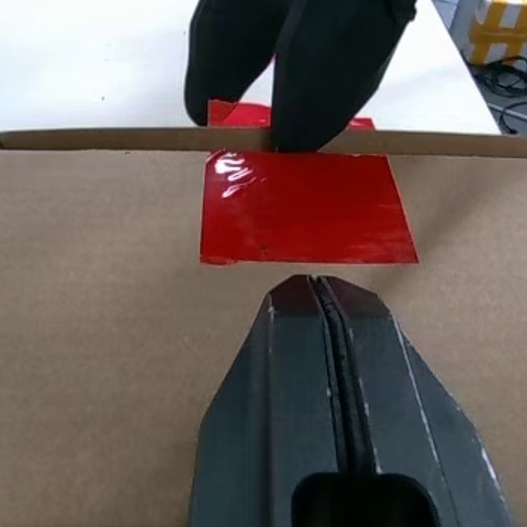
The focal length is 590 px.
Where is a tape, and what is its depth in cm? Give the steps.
Pixel: (309, 211)
Endpoints: (202, 207), (402, 207)
Span in pixels = 402 - 202 = 200 px
Real span ≈ 4.3 cm
Distance = focal length * real span / span in pixels = 590 * 4.3 / 200 = 12.7 cm
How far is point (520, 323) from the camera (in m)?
0.106
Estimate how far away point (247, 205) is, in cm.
12.5
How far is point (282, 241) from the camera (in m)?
0.118
